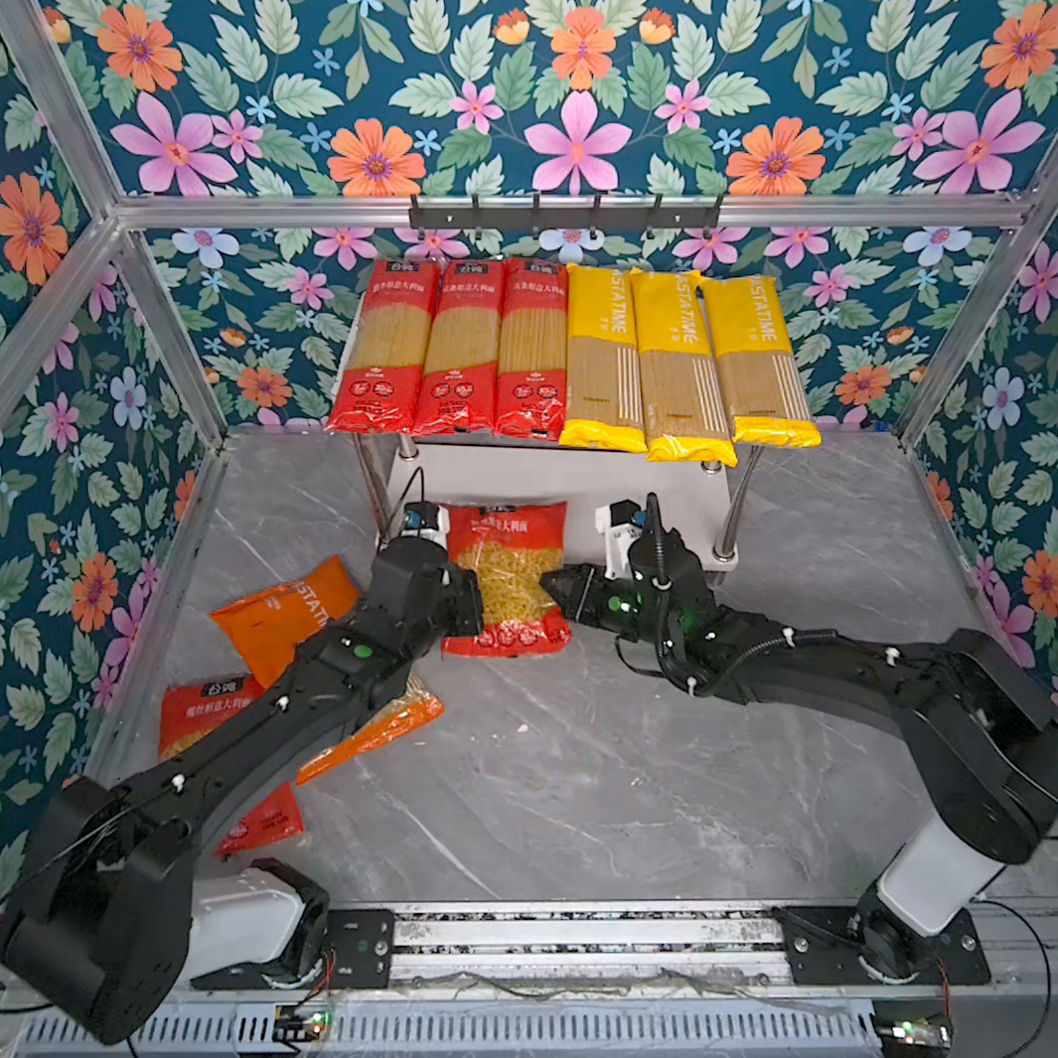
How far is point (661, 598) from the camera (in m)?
0.690
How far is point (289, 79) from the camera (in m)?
0.836
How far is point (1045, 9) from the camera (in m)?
0.783
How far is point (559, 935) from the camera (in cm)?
78.1
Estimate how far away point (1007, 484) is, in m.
1.031
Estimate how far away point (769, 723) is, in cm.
91.2
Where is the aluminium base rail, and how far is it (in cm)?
(500, 944), 77.2 cm
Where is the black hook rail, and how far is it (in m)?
(477, 219), 0.935 m
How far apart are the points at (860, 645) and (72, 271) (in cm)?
93.4
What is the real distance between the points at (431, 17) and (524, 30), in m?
0.100
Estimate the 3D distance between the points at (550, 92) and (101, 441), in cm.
72.8
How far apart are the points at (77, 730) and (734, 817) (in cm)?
81.7
